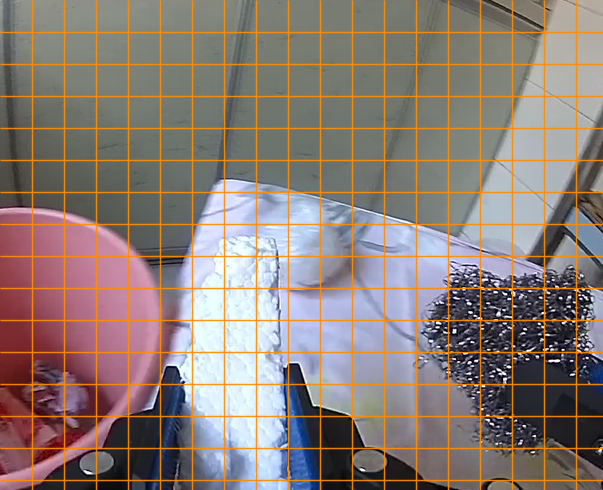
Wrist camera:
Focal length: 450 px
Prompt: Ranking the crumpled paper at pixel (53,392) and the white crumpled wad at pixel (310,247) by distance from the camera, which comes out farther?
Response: crumpled paper

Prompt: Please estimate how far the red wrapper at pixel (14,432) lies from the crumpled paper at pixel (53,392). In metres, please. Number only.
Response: 0.055

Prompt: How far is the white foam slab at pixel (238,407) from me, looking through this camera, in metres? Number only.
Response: 0.104

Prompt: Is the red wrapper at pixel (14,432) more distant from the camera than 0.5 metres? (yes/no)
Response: no

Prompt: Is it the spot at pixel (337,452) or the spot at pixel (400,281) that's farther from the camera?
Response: spot at pixel (400,281)

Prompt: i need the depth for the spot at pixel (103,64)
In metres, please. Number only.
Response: 0.638

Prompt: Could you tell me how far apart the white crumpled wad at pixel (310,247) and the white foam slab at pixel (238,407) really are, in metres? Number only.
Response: 0.192

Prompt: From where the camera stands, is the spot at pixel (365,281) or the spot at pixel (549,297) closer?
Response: spot at pixel (549,297)

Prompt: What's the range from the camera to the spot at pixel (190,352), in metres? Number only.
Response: 0.113

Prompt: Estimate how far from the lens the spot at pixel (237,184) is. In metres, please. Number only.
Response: 0.385

